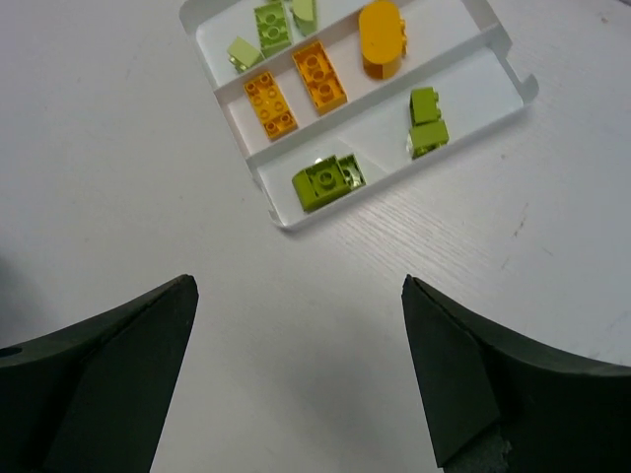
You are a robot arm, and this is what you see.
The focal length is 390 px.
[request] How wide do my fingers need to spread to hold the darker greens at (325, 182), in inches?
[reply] Somewhere near 1.5 inches.
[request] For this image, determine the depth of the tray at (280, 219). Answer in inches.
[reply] It's roughly 15.5 inches from the lens.
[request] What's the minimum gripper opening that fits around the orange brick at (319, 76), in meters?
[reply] Looks like 0.032 meters.
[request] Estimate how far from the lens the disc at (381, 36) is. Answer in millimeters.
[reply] Maybe 357 millimeters.
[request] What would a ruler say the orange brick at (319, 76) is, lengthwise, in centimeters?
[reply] It's 7.0 centimeters long.
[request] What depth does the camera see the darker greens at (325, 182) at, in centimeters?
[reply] It's about 35.7 centimeters away.
